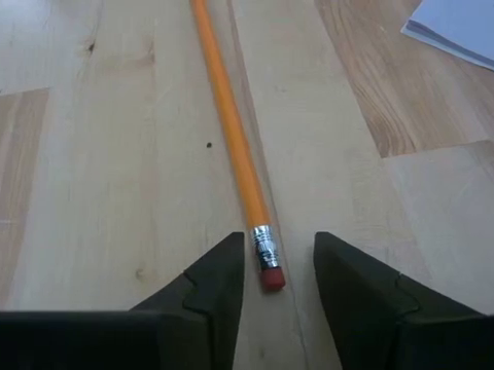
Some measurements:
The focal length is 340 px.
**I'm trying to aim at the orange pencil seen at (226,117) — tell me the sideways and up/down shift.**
19 millimeters left; 34 millimeters up

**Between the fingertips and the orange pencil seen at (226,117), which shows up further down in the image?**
the fingertips

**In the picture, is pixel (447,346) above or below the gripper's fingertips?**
below

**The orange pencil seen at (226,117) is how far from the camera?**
137 millimeters

